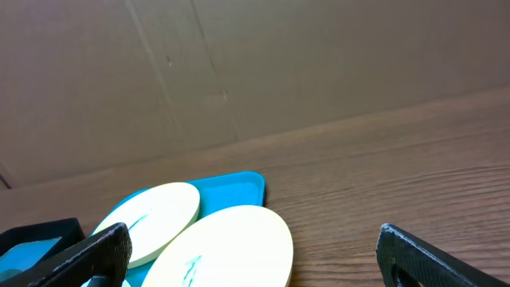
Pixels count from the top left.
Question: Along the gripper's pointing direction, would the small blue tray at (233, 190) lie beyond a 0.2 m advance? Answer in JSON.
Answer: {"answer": true}

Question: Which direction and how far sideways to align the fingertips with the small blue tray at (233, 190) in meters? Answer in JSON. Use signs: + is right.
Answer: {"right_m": -0.036}

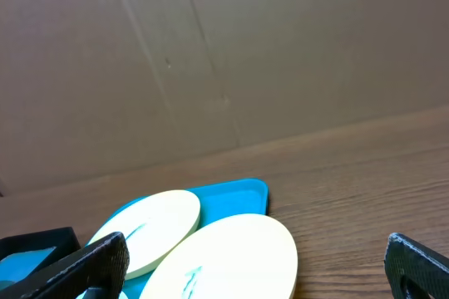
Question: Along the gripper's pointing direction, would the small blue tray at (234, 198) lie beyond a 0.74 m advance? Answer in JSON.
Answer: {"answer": false}

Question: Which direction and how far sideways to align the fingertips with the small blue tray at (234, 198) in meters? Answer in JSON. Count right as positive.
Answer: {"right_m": -0.036}

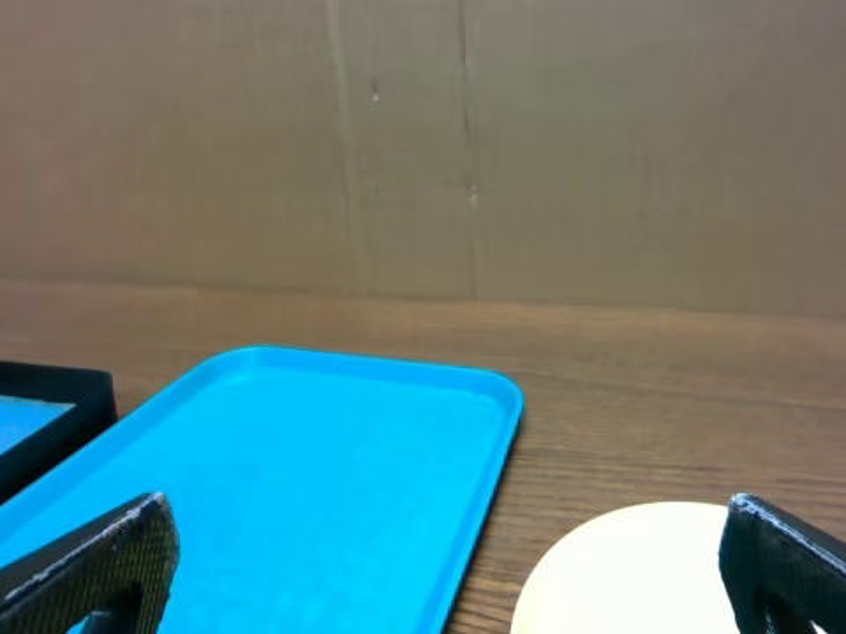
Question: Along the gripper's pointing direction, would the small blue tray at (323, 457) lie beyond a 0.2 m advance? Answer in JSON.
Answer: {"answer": true}

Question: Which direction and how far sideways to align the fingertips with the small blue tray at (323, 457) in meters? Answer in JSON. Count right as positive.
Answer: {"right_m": -0.089}

